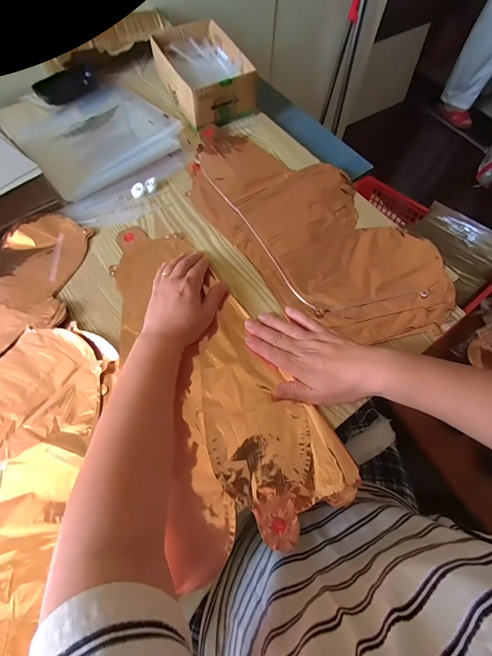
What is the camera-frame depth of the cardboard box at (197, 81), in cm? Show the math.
Opposite edges: (184, 23), (227, 123)
Physical span parallel to the image plane ≈ 20.1 cm
Apparent span = √((227 - 184)² + (123 - 23)²) = 109 px
Focal length ≈ 300 px
Depth = focal length · physical span / apparent span = 300 · 20.1 / 109 = 55.3 cm
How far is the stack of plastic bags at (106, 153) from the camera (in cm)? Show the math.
Opposite edges: (13, 139), (180, 139)
Physical span parallel to the image plane ≈ 29.6 cm
Apparent span = 180 - 13 = 167 px
Depth = focal length · physical span / apparent span = 300 · 29.6 / 167 = 53.2 cm
